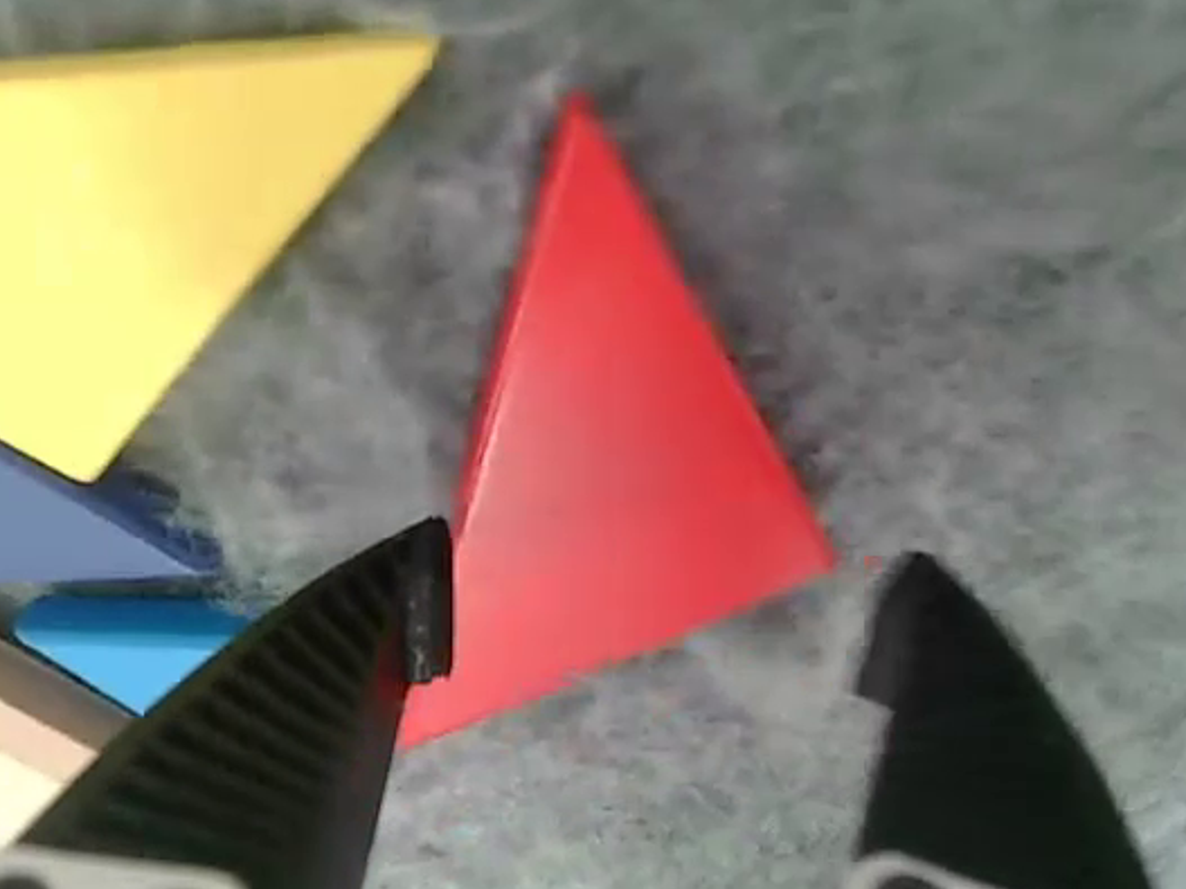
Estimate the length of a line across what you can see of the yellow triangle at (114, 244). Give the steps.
Physical span ≈ 4.7 cm
Edge pixels: (101, 57), (128, 432)
Span in the image = √((128 - 101)² + (432 - 57)²) = 376 px
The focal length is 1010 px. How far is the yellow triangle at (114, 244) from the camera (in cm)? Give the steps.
Depth = focal length · physical span / span in the image = 1010 · 4.7 / 376 = 12.6 cm
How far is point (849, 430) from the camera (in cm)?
13.8
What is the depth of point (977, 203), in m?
0.122
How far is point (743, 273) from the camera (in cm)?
12.7
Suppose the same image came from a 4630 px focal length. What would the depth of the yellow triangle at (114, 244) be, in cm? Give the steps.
Depth = focal length · physical span / span in the image = 4630 · 4.7 / 376 = 57.9 cm
